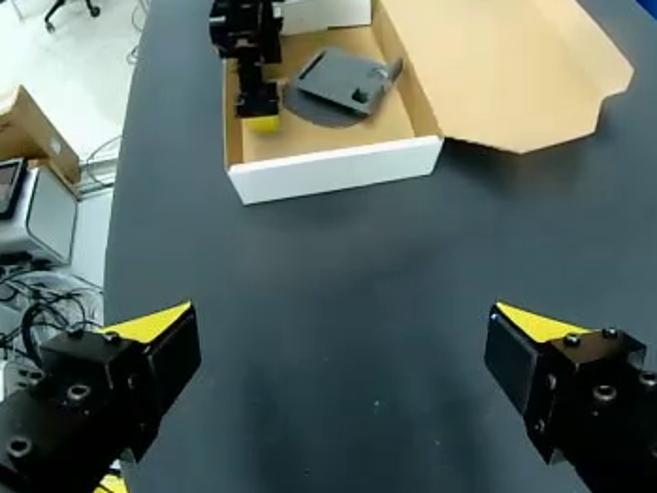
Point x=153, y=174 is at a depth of 30 centimetres.
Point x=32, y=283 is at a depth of 92 centimetres.
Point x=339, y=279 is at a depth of 25 centimetres.
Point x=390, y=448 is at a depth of 21 centimetres.
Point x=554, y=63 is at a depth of 25 centimetres.
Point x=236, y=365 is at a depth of 23 centimetres.
